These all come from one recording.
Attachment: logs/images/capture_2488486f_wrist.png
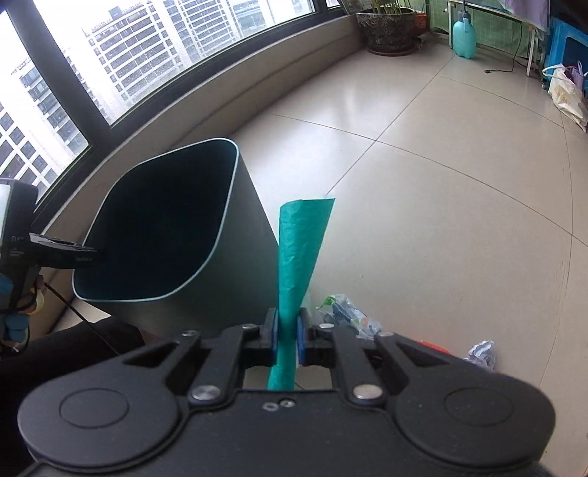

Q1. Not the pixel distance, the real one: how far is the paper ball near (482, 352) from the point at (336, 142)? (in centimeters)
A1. 62.5 cm.

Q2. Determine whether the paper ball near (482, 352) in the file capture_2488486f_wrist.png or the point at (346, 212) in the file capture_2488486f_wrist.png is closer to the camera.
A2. The paper ball near (482, 352) in the file capture_2488486f_wrist.png.

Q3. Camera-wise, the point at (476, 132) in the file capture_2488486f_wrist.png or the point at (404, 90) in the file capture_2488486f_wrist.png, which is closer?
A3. The point at (476, 132) in the file capture_2488486f_wrist.png.

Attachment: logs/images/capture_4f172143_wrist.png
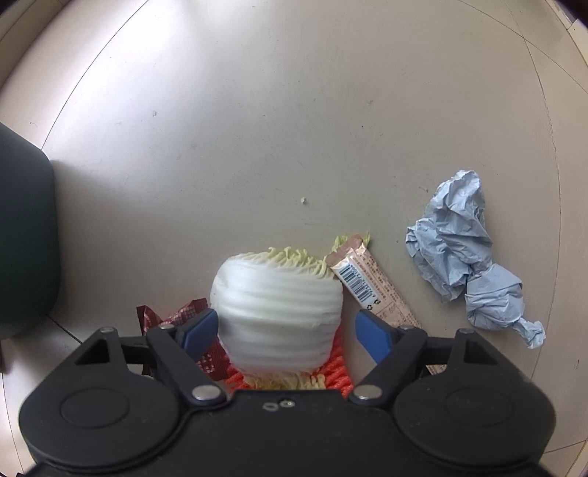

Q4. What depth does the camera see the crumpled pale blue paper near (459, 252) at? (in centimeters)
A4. 16.3 cm.

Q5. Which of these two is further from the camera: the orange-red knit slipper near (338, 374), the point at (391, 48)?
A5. The point at (391, 48).

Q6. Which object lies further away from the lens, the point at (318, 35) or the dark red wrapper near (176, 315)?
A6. The point at (318, 35).

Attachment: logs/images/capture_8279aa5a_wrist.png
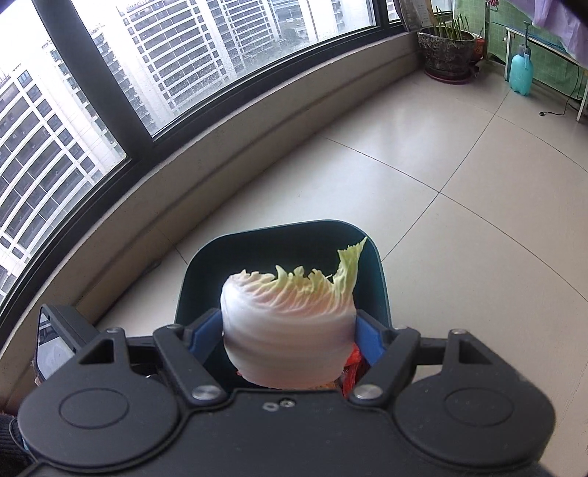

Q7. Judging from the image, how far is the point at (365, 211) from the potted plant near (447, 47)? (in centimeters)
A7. 92.1 cm.

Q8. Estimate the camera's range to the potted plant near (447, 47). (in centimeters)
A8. 79.0 cm.

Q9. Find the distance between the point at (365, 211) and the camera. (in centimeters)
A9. 67.2 cm.

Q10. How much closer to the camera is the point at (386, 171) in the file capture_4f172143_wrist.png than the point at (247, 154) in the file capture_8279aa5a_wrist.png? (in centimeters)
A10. 56.3 cm.

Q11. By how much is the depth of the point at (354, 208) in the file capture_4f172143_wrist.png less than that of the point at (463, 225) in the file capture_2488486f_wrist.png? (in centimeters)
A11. 30.6 cm.

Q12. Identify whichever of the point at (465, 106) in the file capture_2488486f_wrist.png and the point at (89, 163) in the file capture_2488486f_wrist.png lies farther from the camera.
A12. The point at (465, 106) in the file capture_2488486f_wrist.png.

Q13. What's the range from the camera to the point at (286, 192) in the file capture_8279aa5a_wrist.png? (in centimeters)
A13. 76.8 cm.

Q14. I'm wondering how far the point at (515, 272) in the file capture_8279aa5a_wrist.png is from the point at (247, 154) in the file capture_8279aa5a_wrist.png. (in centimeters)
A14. 78.0 cm.

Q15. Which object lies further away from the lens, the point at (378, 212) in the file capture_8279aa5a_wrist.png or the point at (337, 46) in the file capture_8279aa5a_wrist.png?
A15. The point at (337, 46) in the file capture_8279aa5a_wrist.png.

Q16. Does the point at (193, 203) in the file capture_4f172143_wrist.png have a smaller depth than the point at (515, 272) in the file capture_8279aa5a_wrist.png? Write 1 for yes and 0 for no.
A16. 1

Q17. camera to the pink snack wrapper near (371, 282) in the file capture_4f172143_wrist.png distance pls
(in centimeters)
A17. 18.1 cm.

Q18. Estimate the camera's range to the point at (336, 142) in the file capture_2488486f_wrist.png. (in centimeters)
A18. 71.5 cm.

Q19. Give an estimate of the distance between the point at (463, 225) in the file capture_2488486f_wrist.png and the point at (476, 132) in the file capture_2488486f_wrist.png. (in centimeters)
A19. 37.8 cm.

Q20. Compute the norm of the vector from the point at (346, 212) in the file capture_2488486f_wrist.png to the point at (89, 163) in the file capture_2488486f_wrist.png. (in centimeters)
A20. 69.9 cm.

